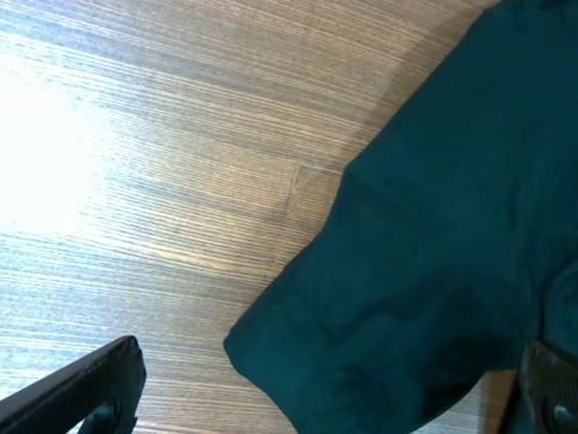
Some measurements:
[request] Along the gripper's forward direction, how far do the fingertips have left to the black fabric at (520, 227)?
[reply] 25.3 cm
[request] Should the end effector go left or right so it's aligned with the black fabric?
[reply] right
